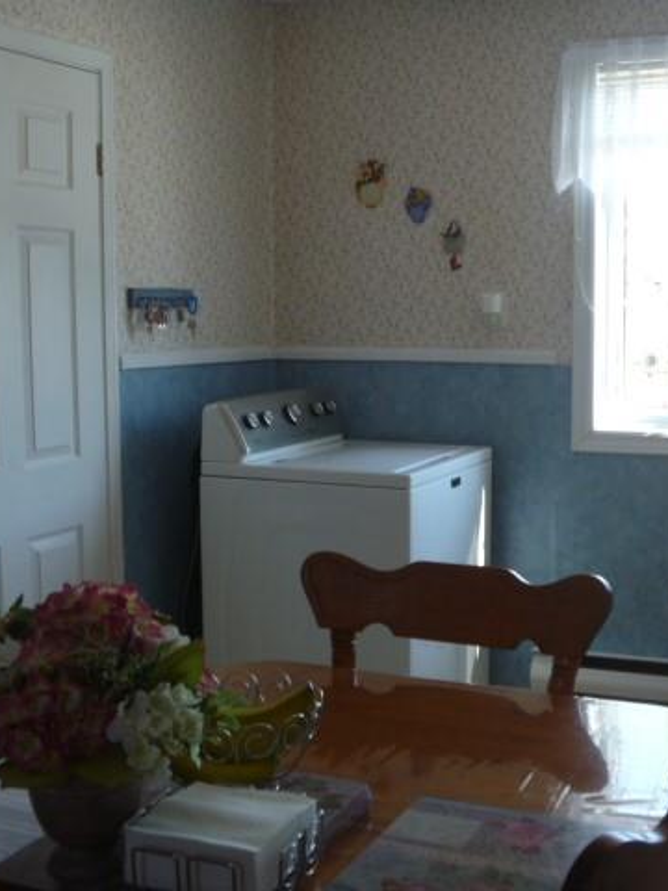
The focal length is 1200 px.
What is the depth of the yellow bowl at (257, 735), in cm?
158.5
